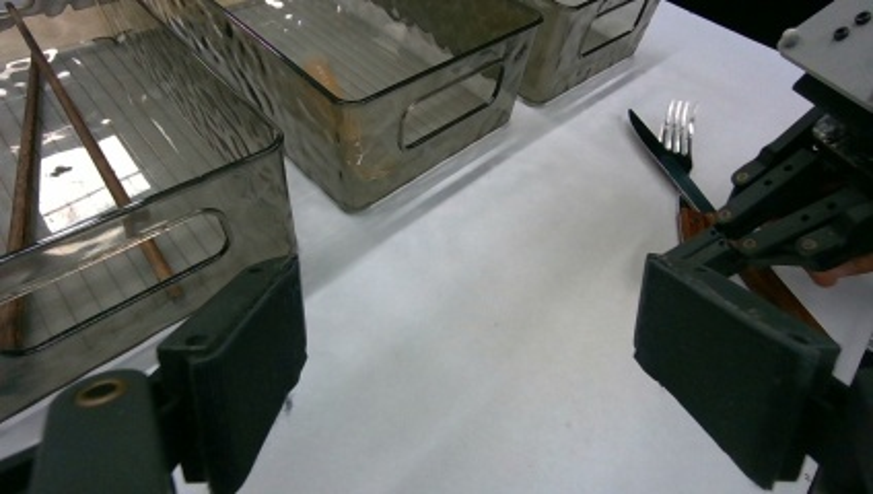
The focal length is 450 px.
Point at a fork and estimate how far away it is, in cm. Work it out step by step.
Pixel: (678, 128)
Edge pixels: (659, 134), (692, 136)
Span in pixels = √((692 − 659)² + (136 − 134)²) = 33 px
Real span ≈ 2.6 cm
Distance = focal length × real span ÷ span in pixels = 450 × 2.6 ÷ 33 = 35.5 cm
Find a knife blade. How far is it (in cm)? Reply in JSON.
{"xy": [668, 163], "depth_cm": 30.7}
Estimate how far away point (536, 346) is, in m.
0.221
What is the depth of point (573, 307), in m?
0.237
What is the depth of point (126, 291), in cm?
21.2
